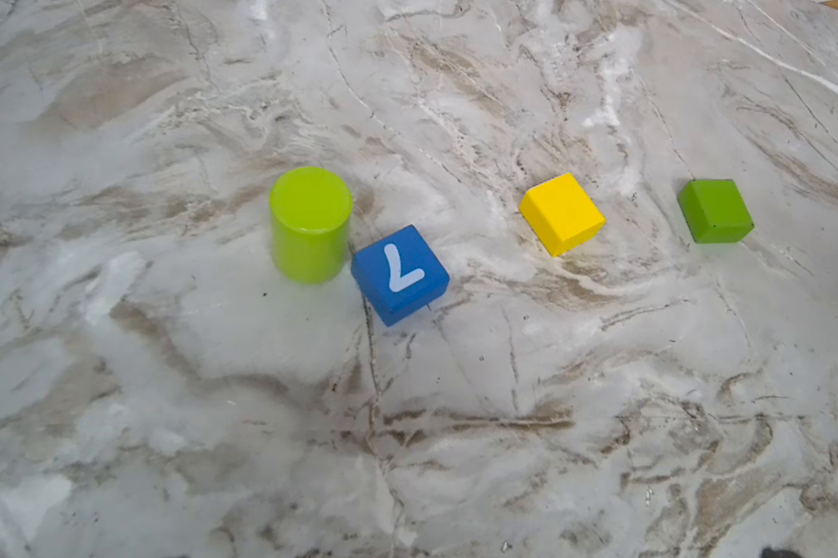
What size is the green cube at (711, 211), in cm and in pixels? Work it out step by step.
Physical span ≈ 3.3 cm
Opposite edges: (686, 222), (742, 199)
Span in pixels = √((742 - 686)² + (222 - 199)²) = 61 px
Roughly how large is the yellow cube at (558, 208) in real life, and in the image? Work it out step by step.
Physical span ≈ 3.4 cm
Opposite edges: (541, 183), (582, 243)
Span in pixels = √((582 - 541)² + (243 - 183)²) = 73 px
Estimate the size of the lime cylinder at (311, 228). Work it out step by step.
Physical span ≈ 4.5 cm
Opposite edges: (311, 166), (311, 283)
Span in pixels = 283 - 166 = 117 px
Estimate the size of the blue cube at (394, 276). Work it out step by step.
Physical span ≈ 3.2 cm
Opposite edges: (365, 294), (432, 253)
Span in pixels = √((432 - 365)² + (294 - 253)²) = 79 px
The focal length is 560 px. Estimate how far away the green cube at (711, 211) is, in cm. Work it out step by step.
Distance = focal length × physical span / span in pixels = 560 × 3.3 / 61 = 30.3 cm
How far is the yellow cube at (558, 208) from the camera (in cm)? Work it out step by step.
Distance = focal length × physical span / span in pixels = 560 × 3.4 / 73 = 26.1 cm
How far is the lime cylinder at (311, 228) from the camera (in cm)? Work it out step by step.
Distance = focal length × physical span / span in pixels = 560 × 4.5 / 117 = 21.5 cm
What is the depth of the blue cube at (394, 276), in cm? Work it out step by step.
Distance = focal length × physical span / span in pixels = 560 × 3.2 / 79 = 22.7 cm
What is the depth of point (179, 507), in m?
0.187
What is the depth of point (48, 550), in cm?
17.3
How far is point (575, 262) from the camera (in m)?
0.277
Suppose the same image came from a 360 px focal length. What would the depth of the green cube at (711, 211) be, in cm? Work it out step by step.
Distance = focal length × physical span / span in pixels = 360 × 3.3 / 61 = 19.5 cm
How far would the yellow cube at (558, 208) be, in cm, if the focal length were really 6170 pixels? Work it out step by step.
Distance = focal length × physical span / span in pixels = 6170 × 3.4 / 73 = 287.4 cm
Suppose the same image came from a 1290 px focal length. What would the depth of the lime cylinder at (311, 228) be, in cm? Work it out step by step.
Distance = focal length × physical span / span in pixels = 1290 × 4.5 / 117 = 49.6 cm
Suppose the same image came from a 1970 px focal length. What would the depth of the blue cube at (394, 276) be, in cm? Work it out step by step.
Distance = focal length × physical span / span in pixels = 1970 × 3.2 / 79 = 79.8 cm
